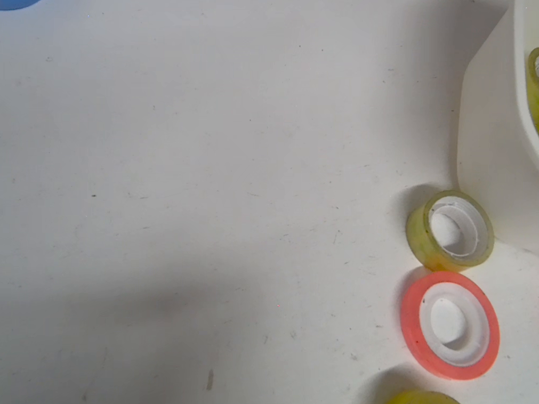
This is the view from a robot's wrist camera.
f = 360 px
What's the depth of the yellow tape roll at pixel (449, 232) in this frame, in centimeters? 21.0 centimeters
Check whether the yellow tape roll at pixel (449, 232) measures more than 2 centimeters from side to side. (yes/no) yes
